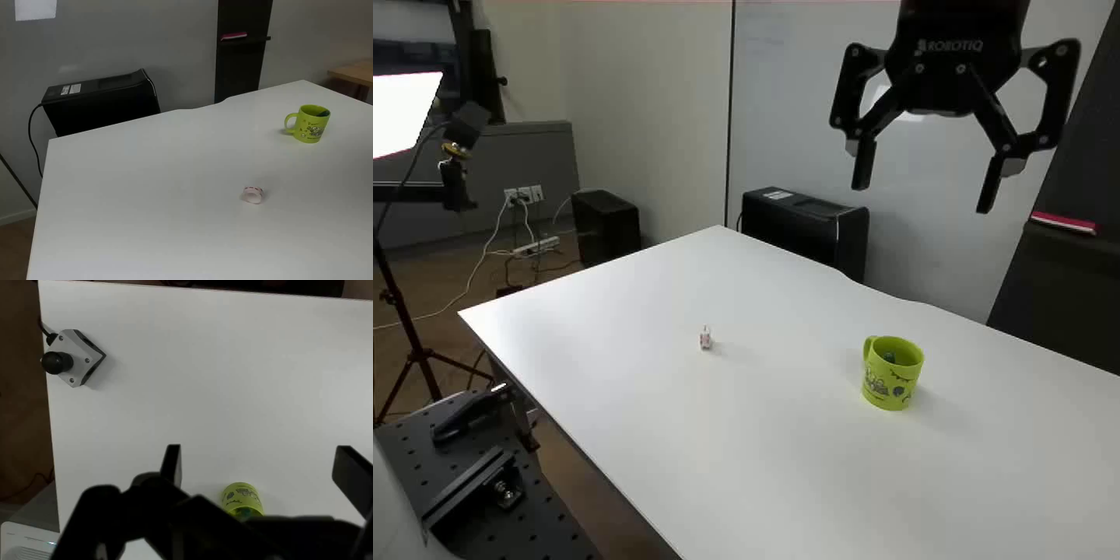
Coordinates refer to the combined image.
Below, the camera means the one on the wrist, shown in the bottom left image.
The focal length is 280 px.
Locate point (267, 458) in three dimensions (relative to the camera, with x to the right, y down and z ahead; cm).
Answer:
(17.3, 8.2, 59.3)

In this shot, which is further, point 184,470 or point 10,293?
point 10,293

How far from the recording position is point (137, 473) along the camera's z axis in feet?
2.079

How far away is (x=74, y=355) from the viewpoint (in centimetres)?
52.3

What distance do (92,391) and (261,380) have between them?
337 mm

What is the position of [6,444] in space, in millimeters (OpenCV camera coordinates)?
(-916, 125, 1529)

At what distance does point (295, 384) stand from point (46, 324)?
0.491 meters

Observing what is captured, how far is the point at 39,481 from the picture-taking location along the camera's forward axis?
1565 mm

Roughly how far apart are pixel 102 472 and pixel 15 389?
41.84 inches

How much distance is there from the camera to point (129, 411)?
1.954 feet

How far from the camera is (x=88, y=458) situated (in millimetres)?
635

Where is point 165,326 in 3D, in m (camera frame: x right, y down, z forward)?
(-0.040, -0.175, 0.540)

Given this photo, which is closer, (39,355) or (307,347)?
(307,347)

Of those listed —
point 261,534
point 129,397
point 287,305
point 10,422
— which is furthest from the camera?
point 10,422

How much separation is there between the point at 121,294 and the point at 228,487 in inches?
17.29

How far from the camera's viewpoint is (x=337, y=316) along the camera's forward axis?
50.2 cm

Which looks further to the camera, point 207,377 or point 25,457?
point 25,457

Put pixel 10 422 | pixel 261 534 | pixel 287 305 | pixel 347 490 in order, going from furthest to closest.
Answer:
pixel 10 422
pixel 287 305
pixel 347 490
pixel 261 534

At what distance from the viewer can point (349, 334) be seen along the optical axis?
0.508 meters

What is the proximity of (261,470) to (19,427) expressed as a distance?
134.2 cm

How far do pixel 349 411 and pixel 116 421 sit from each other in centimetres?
47.5

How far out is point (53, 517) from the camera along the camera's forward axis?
1.048 m

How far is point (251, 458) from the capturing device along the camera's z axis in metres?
0.597
